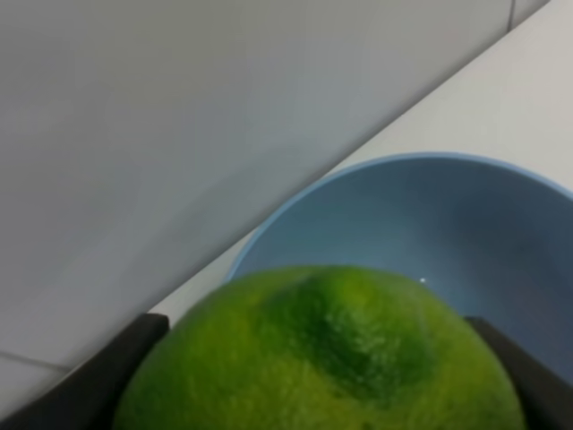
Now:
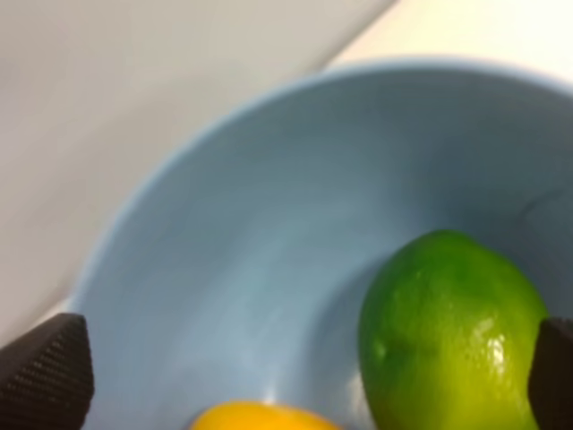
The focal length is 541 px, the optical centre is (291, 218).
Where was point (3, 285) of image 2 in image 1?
[128, 292]
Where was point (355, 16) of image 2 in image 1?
[391, 106]
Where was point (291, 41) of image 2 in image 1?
[343, 124]
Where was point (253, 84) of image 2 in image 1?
[313, 154]
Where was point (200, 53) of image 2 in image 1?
[280, 135]
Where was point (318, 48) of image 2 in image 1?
[362, 129]
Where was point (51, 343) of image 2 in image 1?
on the gripper
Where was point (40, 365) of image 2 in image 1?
on the gripper
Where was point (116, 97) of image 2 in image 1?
[224, 165]
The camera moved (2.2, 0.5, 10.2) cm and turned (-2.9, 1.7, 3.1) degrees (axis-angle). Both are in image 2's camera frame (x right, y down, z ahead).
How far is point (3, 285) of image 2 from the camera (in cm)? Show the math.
Match in image 1: (128, 292)
Lens distortion: small
With the camera's turn undone = (128, 292) rotated by (2.9, -1.7, -3.1) degrees = (115, 274)
Parallax in x = 115 − 3 = 112 px
Pixels from centre = 115 − 291 = -176 px
Depth = (focal length × move right − pixels from centre × move ahead) / parallax = (541 × 2.2 − (-176) × 10.2) / 112 = (1190.2 − (-1795.2)) / 112 = 2985.4 / 112 = 26.7 cm
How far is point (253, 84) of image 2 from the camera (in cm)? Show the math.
Match in image 1: (313, 154)
Lens distortion: small
With the camera's turn undone = (313, 154) rotated by (2.9, -1.7, -3.1) degrees = (293, 125)
Parallax in y = 125 − 84 = 41 px
Pixels from centre = 125 − 218 = -93 px
Depth = (focal length × move down − pixels from centre × move ahead) / parallax = (541 × 0.5 − (-93) × 10.2) / 41 = (270.5 − (-948.6)) / 41 = 1219.1 / 41 = 29.7 cm
